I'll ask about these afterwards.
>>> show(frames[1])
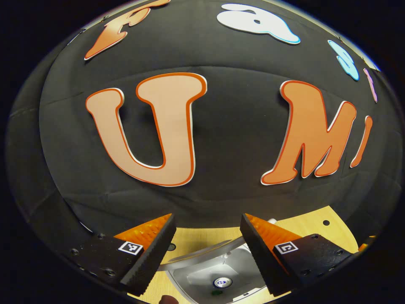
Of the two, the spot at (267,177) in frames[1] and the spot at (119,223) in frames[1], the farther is the spot at (119,223) in frames[1].
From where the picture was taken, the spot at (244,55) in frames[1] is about 8.3 inches away.
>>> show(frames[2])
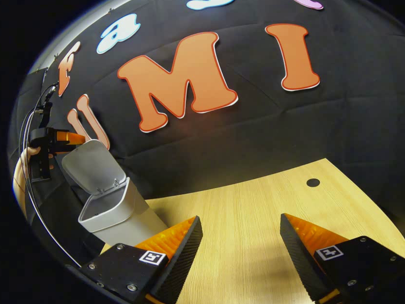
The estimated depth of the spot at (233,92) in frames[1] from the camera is 9.7 inches.
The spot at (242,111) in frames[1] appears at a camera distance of 10.4 inches.
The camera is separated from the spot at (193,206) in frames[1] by 16.1 inches.
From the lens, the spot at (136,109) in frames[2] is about 19.8 inches away.
